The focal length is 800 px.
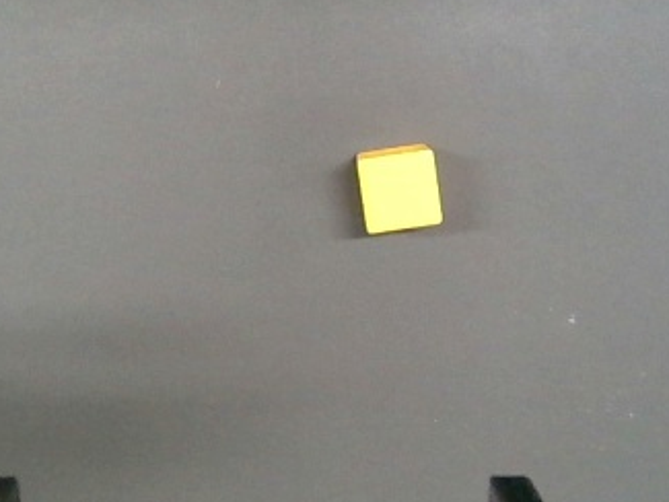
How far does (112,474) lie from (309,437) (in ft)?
0.521

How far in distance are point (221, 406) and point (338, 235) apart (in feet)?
0.525

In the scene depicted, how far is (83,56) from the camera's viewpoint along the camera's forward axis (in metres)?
0.558

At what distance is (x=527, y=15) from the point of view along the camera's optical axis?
553 millimetres

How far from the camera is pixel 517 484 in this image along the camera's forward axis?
0.476 ft

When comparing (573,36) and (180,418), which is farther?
(180,418)

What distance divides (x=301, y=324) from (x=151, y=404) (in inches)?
5.23

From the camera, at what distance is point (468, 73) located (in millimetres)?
561

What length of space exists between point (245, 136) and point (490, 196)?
0.181 metres

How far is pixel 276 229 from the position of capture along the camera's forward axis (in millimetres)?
583

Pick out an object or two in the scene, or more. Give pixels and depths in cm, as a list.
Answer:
- block (398, 190): 52.7 cm

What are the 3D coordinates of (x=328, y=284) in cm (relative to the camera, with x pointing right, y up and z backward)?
(-0.5, -2.4, -59.1)

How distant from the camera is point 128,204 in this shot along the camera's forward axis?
57.9cm

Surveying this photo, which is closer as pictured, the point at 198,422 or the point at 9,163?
the point at 9,163

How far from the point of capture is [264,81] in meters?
0.562

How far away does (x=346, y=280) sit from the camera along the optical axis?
1.937 ft

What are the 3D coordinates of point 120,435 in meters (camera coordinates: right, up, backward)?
(-0.167, -0.143, -0.615)
